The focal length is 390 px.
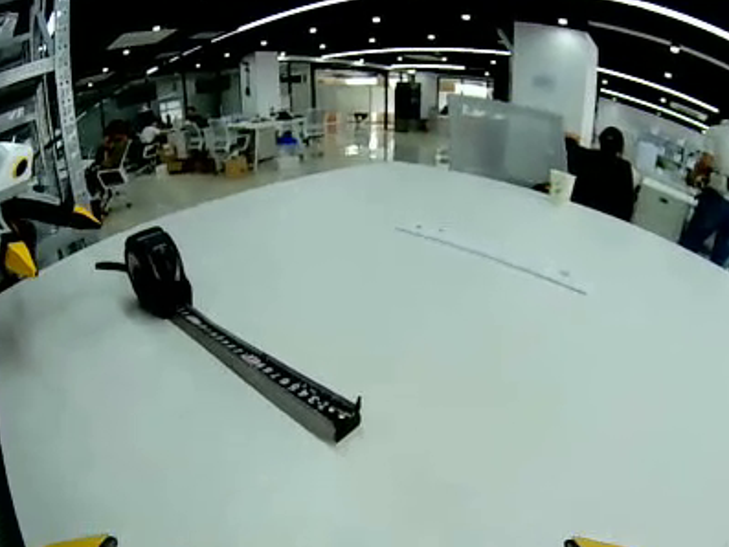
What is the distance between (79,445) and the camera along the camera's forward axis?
0.667ft

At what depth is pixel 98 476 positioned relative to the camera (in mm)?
183

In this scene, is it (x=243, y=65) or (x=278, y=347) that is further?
(x=243, y=65)

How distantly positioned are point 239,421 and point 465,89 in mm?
6597

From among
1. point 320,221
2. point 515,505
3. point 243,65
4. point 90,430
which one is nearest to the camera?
point 515,505

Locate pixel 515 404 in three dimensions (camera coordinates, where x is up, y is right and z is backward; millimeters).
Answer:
(-90, 110, -253)

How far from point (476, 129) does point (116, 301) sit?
1196 mm

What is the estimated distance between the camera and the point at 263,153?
468.2 centimetres

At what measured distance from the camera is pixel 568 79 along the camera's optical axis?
3.867 meters

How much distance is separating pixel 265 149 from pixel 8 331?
470.1cm

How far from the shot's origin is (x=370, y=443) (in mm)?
223

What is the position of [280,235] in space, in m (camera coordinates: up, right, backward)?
(0.054, -0.116, -0.532)

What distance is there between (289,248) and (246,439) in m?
0.305

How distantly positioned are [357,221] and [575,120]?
4602 millimetres

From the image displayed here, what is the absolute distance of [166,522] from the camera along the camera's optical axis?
16.2cm

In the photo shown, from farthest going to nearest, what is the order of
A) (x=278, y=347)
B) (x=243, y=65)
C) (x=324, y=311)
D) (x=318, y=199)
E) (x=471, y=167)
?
(x=243, y=65)
(x=471, y=167)
(x=318, y=199)
(x=324, y=311)
(x=278, y=347)

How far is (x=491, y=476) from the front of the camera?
0.199 meters

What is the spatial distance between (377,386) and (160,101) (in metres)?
6.692

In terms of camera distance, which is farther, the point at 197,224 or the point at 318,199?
the point at 318,199

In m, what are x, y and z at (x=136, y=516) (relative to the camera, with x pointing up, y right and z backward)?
(-0.133, -0.132, -0.162)

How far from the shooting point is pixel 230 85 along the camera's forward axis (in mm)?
5856

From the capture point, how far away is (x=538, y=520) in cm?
16.9

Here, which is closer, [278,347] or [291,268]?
[278,347]
